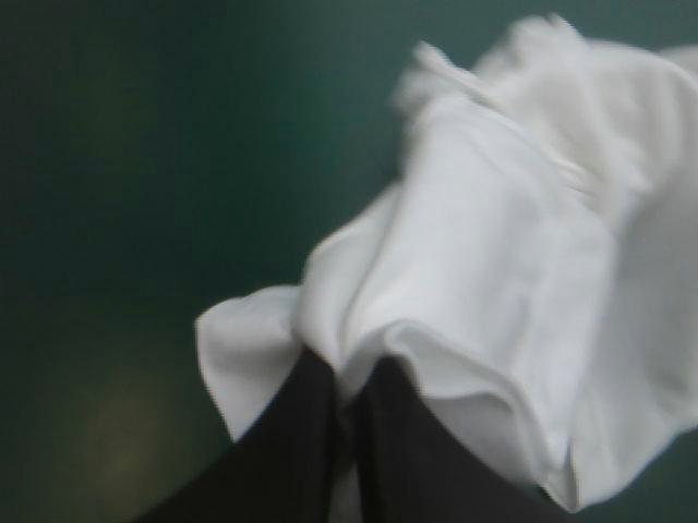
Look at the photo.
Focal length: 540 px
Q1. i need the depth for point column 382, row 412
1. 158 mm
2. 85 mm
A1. 2

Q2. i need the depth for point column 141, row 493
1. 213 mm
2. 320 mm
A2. 2

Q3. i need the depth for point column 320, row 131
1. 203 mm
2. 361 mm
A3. 2

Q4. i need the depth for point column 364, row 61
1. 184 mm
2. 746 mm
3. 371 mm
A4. 3

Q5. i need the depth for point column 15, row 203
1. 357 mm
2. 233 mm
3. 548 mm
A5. 1

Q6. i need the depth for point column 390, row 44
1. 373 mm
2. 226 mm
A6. 1

